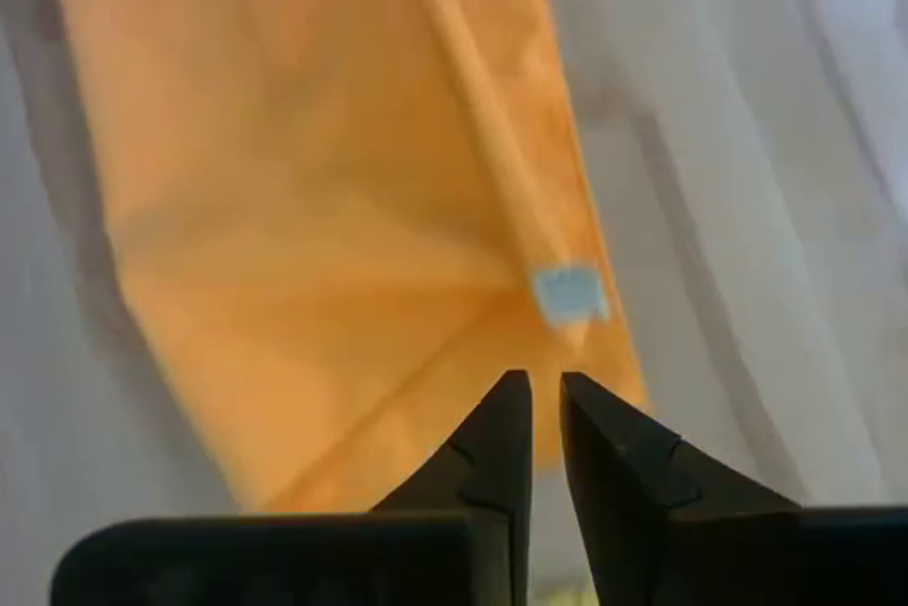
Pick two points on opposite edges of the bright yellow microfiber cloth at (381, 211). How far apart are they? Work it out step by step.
Real size: about 19.6 cm
Endpoints: (120, 277), (580, 162)
Size in the image = sqrt((580 - 120)^2 + (277 - 162)^2) = 474 px
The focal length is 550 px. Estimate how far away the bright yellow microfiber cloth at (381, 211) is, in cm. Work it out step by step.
Depth = focal length * real size / size in the image = 550 * 19.6 / 474 = 22.7 cm
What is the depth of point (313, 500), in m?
0.22
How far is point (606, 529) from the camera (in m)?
0.08
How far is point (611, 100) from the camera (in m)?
0.25
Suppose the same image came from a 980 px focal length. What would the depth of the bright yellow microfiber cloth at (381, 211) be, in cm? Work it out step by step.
Depth = focal length * real size / size in the image = 980 * 19.6 / 474 = 40.5 cm
